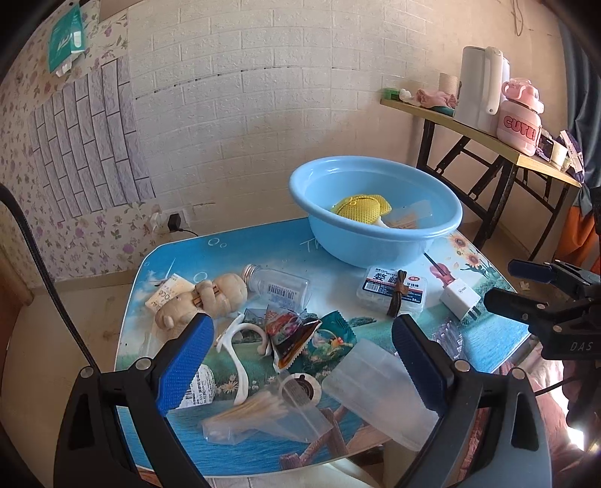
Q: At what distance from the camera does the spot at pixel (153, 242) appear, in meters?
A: It's about 0.882 meters away.
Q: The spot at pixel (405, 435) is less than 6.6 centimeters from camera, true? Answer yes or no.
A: No.
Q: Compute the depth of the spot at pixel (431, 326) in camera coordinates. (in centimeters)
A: Estimated at 23.4 centimeters.
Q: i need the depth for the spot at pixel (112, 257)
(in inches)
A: Close to 34.2 inches.
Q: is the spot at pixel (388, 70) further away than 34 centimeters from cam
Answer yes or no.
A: Yes.
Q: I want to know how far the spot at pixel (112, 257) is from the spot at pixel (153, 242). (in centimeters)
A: Somewhere around 29.1 centimeters.
